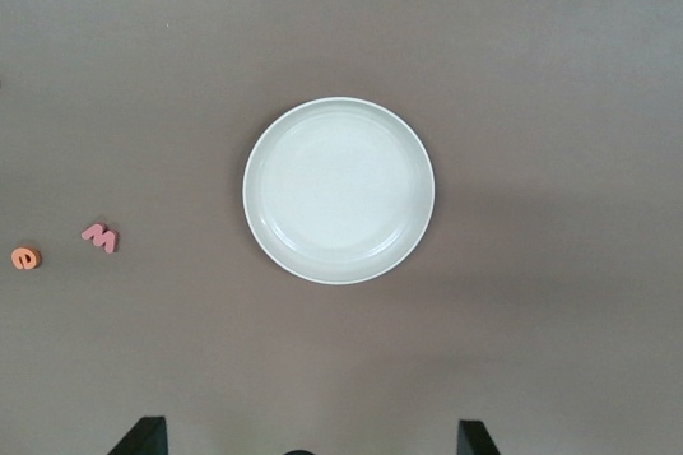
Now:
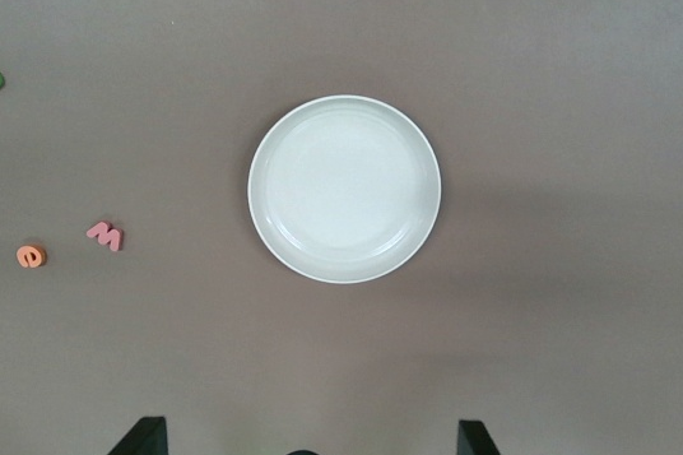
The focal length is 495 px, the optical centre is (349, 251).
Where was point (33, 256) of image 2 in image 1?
[28, 258]
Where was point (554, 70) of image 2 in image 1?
[546, 73]
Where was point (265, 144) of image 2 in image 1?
[260, 146]
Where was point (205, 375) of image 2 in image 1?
[201, 376]
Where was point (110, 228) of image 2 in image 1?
[105, 230]
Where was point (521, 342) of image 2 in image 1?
[515, 342]
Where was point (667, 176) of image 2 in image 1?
[658, 177]
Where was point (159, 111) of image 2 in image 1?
[154, 113]
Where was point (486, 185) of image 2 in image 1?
[479, 186]
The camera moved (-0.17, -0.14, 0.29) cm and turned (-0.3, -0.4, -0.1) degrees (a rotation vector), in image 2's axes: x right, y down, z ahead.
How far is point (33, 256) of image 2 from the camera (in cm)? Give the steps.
In image 1: (28, 258)
Lens distortion: small
With the camera's turn undone = (28, 258) rotated by (0.3, 0.4, 0.1) degrees = (33, 255)
Shift in y = 255 - 256 = -1 px, too small to triangulate
Depth ~ 53.7 cm
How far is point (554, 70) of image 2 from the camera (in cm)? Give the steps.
In image 1: (546, 73)
Lens distortion: small
With the camera's turn undone = (546, 73) rotated by (0.3, 0.4, 0.1) degrees = (551, 70)
Shift in x = 551 - 554 = -3 px, too small to triangulate
Depth ~ 49.5 cm
